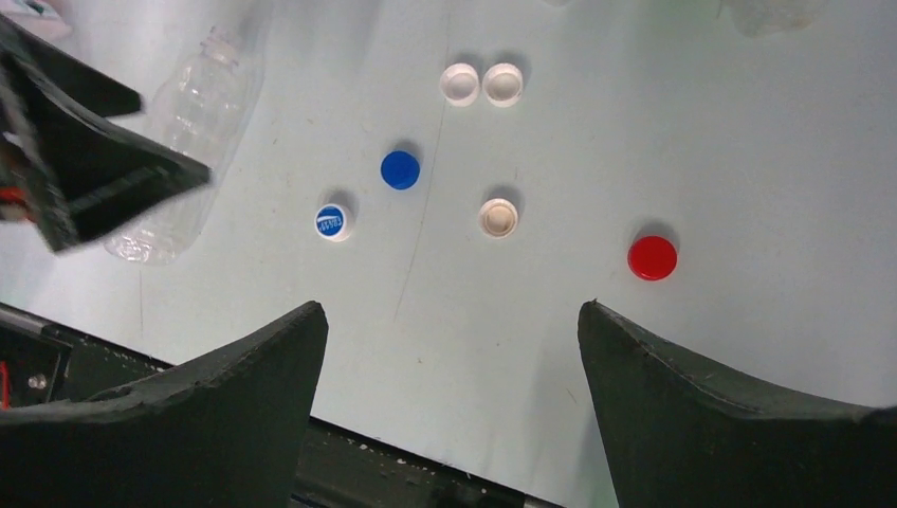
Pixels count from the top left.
1. What direction should the gripper shift laterally to get farther from the white bottle cap at pixel (499,217)?
left
2. Will moving the gripper forward by 90 mm undershoot the blue cap at pixel (400,168) at the fingertips? True or false?
true
3. Which lateral side of the fingertips, as seen in the photo, is the blue cap at pixel (400,168) on?
left
